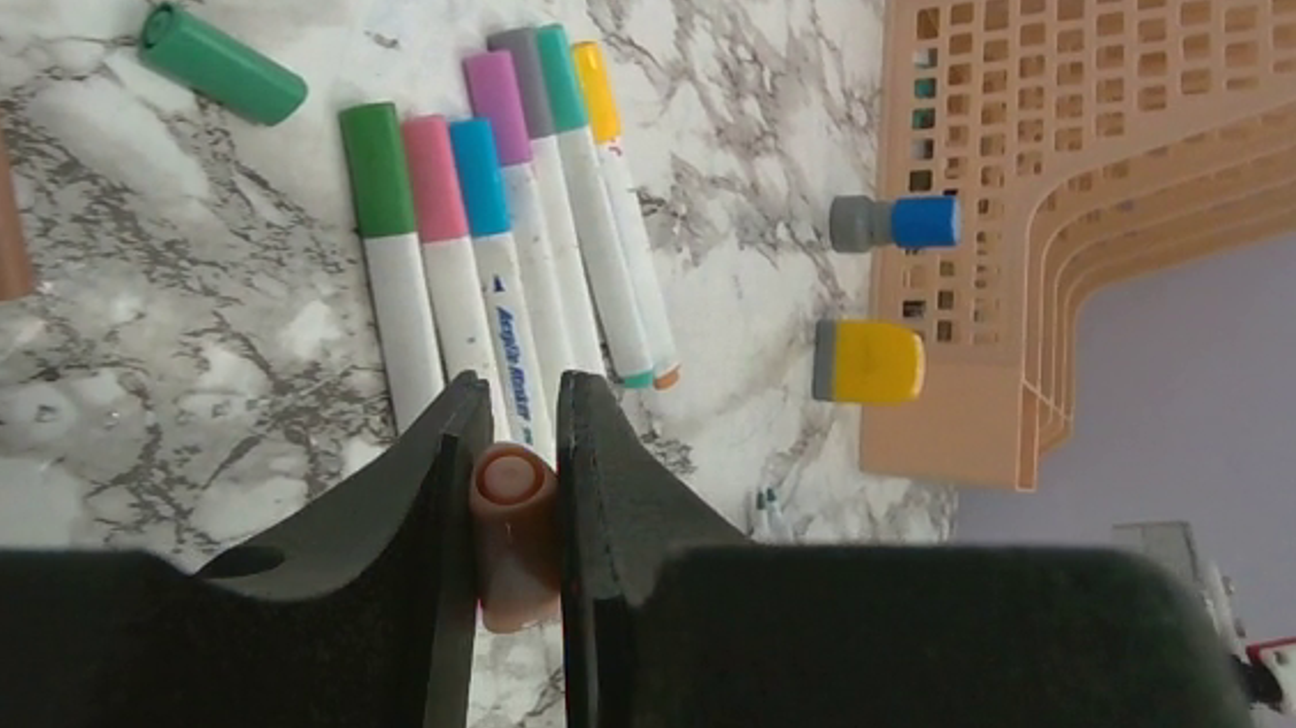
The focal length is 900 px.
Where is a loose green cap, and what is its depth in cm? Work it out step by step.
Pixel: (219, 63)
Edges: (144, 26), (294, 111)
Span in the image = √((294 − 144)² + (111 − 26)²) = 172 px
Actual span ≈ 3.1 cm
Depth = focal length × actual span / span in the image = 900 × 3.1 / 172 = 16.2 cm
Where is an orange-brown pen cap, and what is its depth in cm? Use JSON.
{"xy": [513, 520], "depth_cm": 12.0}
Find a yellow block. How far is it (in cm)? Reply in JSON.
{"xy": [865, 364], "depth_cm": 46.3}
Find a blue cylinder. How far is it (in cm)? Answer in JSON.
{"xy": [904, 223], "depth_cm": 47.8}
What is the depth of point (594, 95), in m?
0.275
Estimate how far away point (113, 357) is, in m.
0.161
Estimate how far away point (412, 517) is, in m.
0.086
